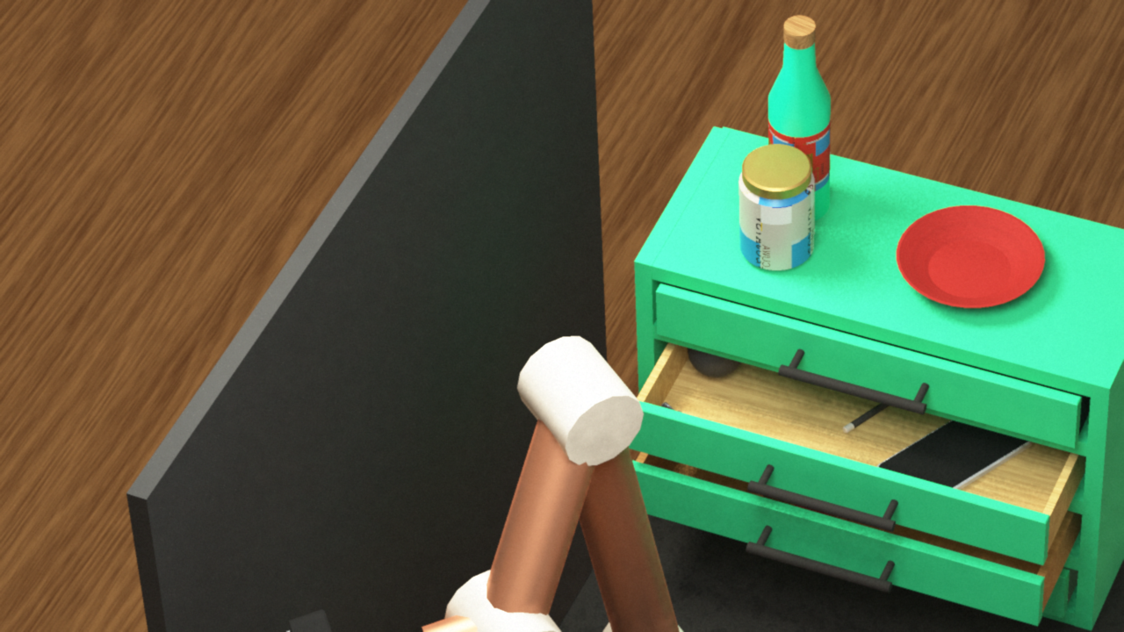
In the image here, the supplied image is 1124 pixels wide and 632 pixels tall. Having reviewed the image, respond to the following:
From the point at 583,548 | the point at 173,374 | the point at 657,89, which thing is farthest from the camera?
the point at 657,89

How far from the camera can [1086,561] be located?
425.6 cm

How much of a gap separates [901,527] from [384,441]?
0.521m

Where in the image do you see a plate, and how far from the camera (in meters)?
[970, 256], 4.209 meters

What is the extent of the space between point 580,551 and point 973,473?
898mm

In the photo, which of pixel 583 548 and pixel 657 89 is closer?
pixel 583 548

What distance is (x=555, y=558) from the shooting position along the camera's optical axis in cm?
385.3

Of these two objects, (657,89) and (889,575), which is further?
(657,89)

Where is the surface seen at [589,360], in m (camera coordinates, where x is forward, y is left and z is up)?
(3.836, -0.024, -0.039)

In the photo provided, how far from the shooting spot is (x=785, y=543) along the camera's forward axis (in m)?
4.264

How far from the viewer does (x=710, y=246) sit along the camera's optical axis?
13.908 feet

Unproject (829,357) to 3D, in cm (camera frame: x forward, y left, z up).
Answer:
(419.0, -25.8, -4.0)

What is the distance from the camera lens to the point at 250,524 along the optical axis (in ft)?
13.281

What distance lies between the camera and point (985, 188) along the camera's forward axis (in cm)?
617.2

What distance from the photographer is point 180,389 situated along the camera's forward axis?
5.944 meters

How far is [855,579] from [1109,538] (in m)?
0.271

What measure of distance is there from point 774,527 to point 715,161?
0.374m

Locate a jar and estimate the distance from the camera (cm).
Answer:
[776,207], 414.4 cm

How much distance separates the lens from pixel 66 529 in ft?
18.911
